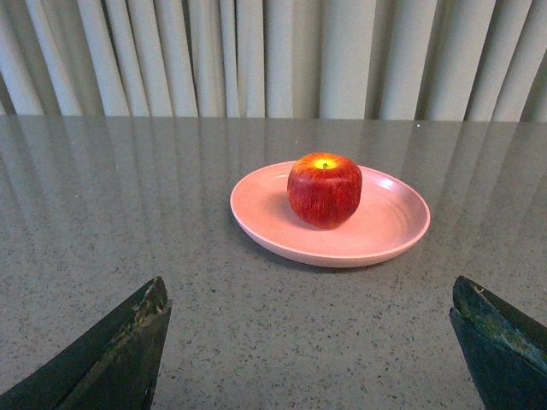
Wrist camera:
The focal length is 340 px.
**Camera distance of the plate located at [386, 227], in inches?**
13.4 inches

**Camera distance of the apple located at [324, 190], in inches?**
11.8 inches

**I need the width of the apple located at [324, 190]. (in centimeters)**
6.7 centimeters

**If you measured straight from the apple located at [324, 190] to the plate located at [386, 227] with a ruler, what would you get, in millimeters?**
87 millimeters

